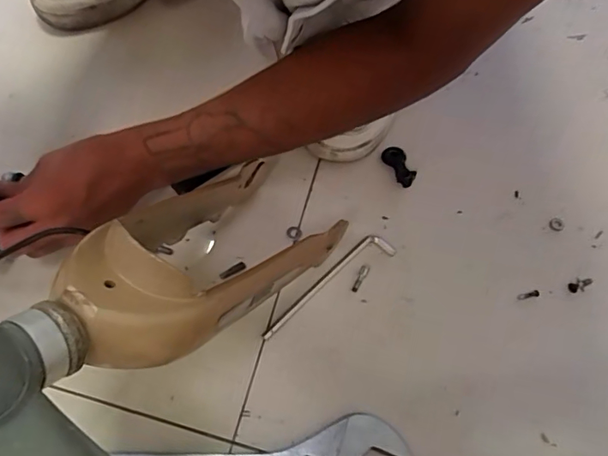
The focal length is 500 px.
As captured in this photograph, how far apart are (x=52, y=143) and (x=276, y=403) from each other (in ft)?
1.07

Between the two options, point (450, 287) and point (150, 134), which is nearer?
point (150, 134)

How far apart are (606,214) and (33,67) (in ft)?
1.96

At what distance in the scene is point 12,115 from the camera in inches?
19.73

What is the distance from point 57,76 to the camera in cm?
53.2

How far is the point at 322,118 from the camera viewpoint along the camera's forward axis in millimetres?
381

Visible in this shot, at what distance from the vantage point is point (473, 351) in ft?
1.35

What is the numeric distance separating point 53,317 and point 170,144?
0.589 feet

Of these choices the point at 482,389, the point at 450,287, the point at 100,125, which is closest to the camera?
the point at 482,389

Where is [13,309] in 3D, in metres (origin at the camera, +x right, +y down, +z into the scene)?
(-0.249, 0.070, 0.425)

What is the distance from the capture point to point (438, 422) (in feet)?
1.26

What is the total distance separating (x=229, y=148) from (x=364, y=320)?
177 millimetres

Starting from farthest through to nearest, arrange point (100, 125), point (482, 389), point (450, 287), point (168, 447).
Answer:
point (100, 125)
point (450, 287)
point (482, 389)
point (168, 447)

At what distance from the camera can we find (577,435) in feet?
1.24

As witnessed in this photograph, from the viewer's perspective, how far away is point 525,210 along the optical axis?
0.47 meters

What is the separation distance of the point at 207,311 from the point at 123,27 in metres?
0.41

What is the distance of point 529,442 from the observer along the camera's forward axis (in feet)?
1.25

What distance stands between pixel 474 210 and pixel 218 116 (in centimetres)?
25.0

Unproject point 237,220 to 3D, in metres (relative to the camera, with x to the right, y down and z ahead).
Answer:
(-0.060, -0.007, 0.452)

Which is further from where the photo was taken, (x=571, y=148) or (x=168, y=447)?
(x=571, y=148)

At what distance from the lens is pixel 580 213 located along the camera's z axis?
470mm

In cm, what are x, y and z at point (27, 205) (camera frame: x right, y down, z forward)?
(-20.2, -1.7, 36.4)
